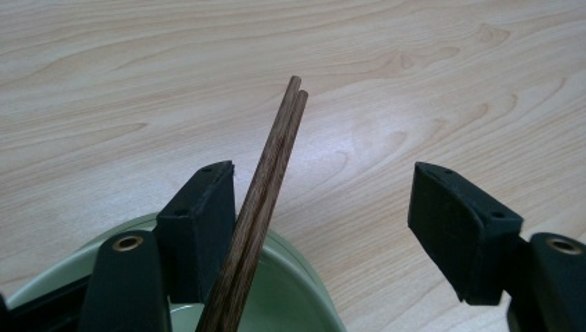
Is the gap between the camera and the green bowl at (297, 296) smaller than 20 cm? Answer yes or no. Yes
Report the depth value at the point at (248, 147). Give it in cm. That's 19.3 cm.
What is the depth value of the point at (11, 183)? Give it in cm. That's 16.1 cm.
Can you estimate how far the green bowl at (297, 296) is from the point at (11, 183)? Give it in cm. They're about 16.7 cm apart.
i need the depth for the point at (483, 68)
Give it in cm. Estimated at 25.8 cm.
